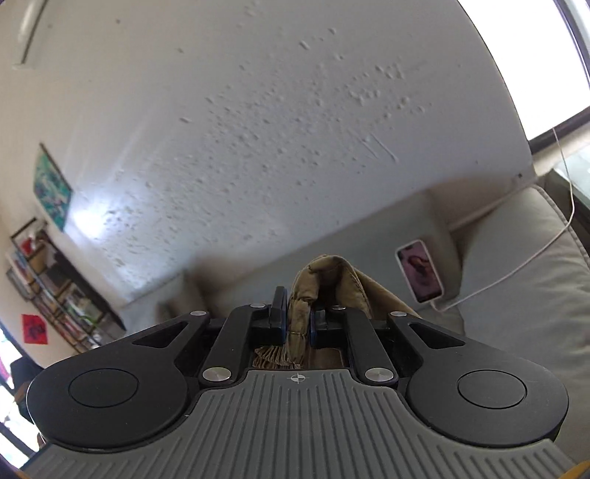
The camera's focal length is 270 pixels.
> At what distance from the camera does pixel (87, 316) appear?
Approx. 1574 millimeters.
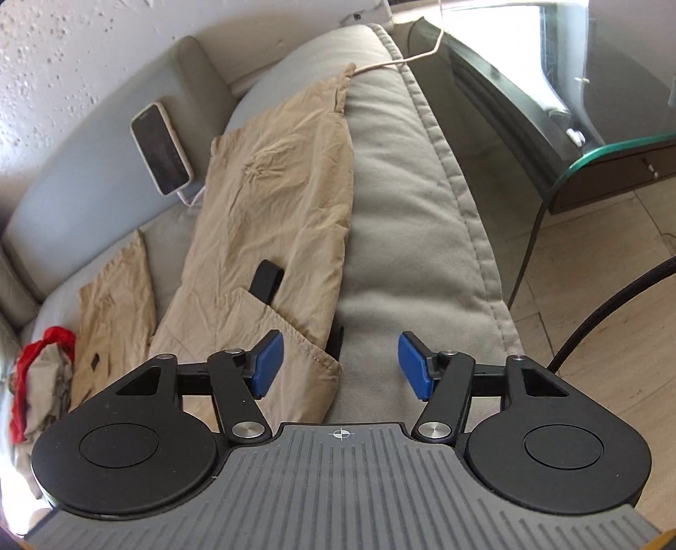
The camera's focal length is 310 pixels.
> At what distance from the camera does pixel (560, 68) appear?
Approx. 297 millimeters.
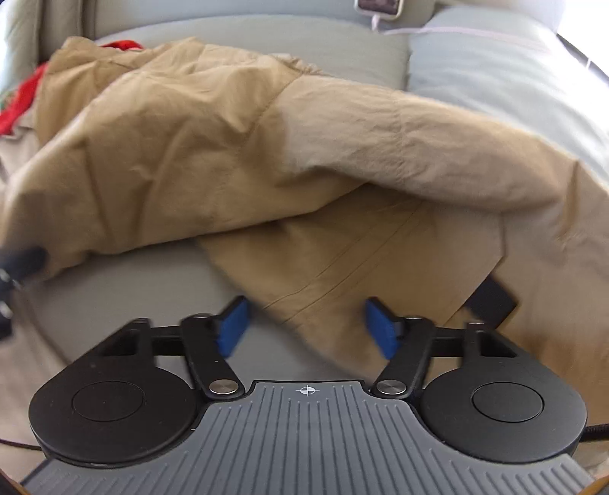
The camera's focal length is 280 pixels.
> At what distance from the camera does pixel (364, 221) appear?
Approx. 153 millimeters.
